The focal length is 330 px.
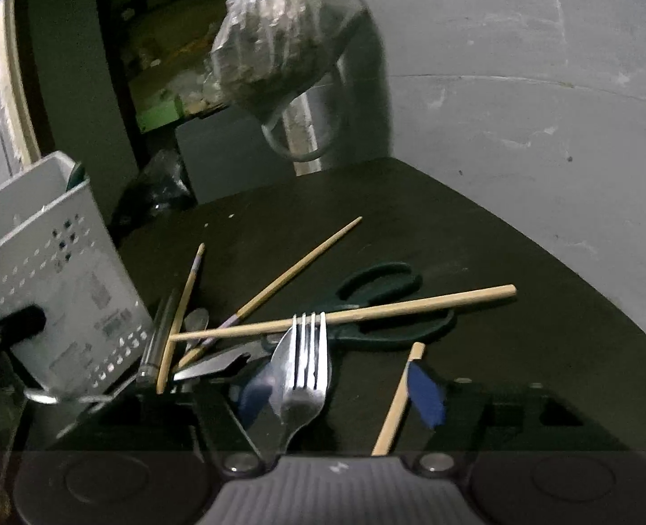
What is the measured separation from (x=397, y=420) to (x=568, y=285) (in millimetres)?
166

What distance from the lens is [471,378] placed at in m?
0.160

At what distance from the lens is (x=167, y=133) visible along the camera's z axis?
1.675 metres

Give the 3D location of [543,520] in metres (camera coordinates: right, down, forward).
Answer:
(0.033, 0.038, 0.030)

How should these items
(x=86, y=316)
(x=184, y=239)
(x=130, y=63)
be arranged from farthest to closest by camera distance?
(x=130, y=63), (x=184, y=239), (x=86, y=316)

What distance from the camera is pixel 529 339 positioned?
0.555ft

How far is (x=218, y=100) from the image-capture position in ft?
5.538

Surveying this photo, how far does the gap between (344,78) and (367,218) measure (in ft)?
1.498

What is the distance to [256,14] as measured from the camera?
36.3 cm

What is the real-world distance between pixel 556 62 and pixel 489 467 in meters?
0.252

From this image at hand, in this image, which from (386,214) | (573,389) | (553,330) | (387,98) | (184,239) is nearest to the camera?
(573,389)

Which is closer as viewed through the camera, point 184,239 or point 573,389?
point 573,389

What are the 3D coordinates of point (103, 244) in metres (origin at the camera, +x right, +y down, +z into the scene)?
(-0.153, -0.015, 0.197)

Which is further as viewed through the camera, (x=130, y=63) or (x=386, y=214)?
(x=130, y=63)

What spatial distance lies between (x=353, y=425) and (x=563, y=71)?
0.265m

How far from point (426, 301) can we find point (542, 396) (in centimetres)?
12.9

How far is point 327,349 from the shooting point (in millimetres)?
181

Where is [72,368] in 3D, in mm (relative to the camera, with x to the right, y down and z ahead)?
(-180, 71, 179)

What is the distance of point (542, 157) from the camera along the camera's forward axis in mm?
216

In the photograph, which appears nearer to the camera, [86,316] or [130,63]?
[86,316]

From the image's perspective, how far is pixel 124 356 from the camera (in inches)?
8.55

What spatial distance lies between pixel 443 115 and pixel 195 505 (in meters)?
0.403

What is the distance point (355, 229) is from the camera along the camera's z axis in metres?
0.331
